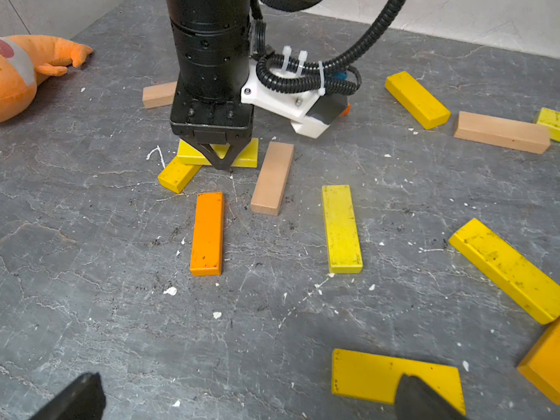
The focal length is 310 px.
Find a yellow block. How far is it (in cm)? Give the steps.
Pixel: (498, 260)
Endpoints: (498, 286), (522, 256)
Apparent size = sqrt((522 - 498)**2 + (286 - 256)**2) = 38 px
True size ~ 3.3 cm
Distance from the camera = focal length * true size / apparent size = 310 * 3.3 / 38 = 26.9 cm
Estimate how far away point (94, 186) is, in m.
0.38
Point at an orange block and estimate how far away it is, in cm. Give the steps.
Pixel: (207, 250)
Endpoints: (206, 275), (208, 193)
Apparent size = sqrt((208 - 206)**2 + (275 - 193)**2) = 82 px
True size ~ 8.6 cm
Distance from the camera = focal length * true size / apparent size = 310 * 8.6 / 82 = 32.5 cm
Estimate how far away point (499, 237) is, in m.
0.30
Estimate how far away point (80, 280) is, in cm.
31.1
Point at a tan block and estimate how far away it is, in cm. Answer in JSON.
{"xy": [267, 195], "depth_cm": 32.8}
